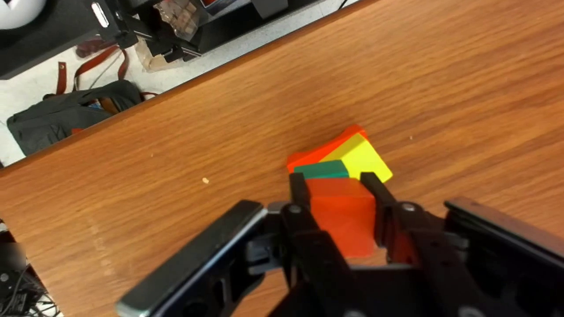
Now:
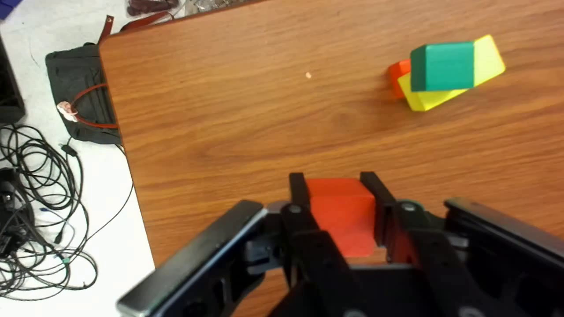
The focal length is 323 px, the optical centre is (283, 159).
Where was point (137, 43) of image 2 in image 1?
[21, 179]
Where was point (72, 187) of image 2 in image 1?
hidden
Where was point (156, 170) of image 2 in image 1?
[79, 300]
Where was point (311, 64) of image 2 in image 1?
[205, 168]
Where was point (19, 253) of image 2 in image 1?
[40, 306]
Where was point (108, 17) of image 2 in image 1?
[60, 64]
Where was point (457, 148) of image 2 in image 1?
hidden
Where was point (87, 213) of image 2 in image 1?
hidden
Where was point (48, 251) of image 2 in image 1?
hidden
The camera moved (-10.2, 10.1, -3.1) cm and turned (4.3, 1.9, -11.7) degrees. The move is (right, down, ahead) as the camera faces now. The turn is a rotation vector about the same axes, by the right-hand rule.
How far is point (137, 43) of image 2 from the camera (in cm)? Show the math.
Same point in image 1: (21, 179)
Lens distortion: small
Corrected for the turn = (21, 179) rotated by (-4.3, -1.9, 11.7) degrees = (1, 148)
Disparity in x = 1 − 137 = -136 px
Pixels from centre = 1 − 283 = -282 px
Depth = (focal length × move right − pixels from centre × move ahead) / disparity = (323 × (-10.2) − (-282) × (-3.1)) / (-136) = (-3294.6 − 874.2) / (-136) = -4168.8 / (-136) = 30.7 cm
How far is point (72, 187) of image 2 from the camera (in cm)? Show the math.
Same point in image 1: hidden, so can't triangulate
Depth ≈ 114.3 cm
